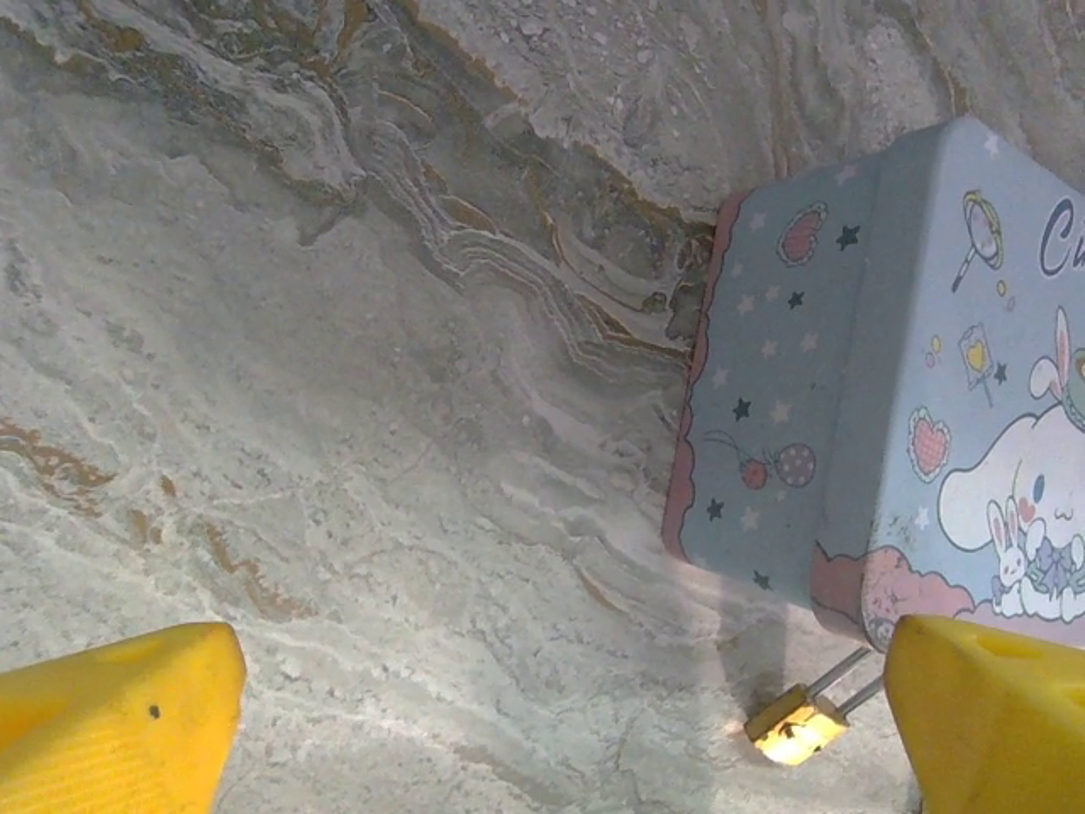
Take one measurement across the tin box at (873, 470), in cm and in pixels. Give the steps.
True span ≈ 12.0 cm
Edge pixels: (873, 155), (873, 643)
Apparent span = 643 − 155 = 488 px
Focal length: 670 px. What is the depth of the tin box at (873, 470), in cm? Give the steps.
Depth = focal length × true span / apparent span = 670 × 12.0 / 488 = 16.5 cm
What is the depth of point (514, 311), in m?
0.183
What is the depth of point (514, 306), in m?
0.183
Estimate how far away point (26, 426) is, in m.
0.132
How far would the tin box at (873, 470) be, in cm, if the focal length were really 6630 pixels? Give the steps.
Depth = focal length × true span / apparent span = 6630 × 12.0 / 488 = 163.0 cm
